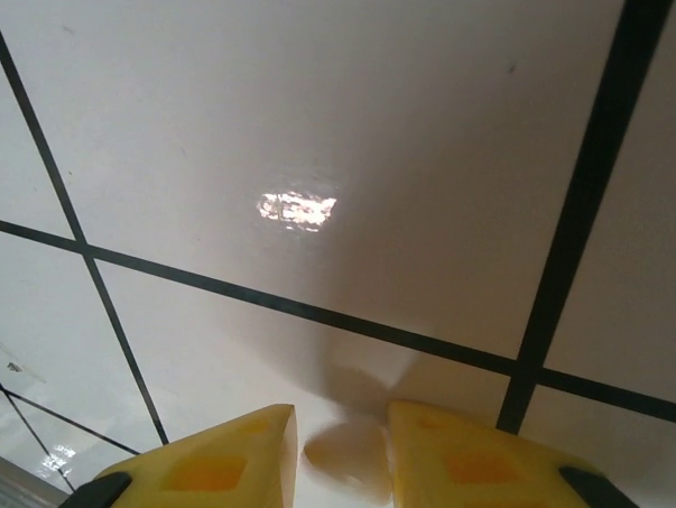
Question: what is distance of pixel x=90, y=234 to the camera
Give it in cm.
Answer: 10 cm or so.

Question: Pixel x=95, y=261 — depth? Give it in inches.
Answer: Its depth is about 4 in.

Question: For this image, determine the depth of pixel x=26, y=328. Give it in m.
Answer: I'd estimate 0.15 m.

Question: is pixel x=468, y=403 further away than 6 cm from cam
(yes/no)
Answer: Yes.

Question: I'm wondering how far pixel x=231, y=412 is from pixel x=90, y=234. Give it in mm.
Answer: It comes to 58 mm.

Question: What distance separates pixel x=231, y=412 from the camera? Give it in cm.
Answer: Depth: 12 cm.

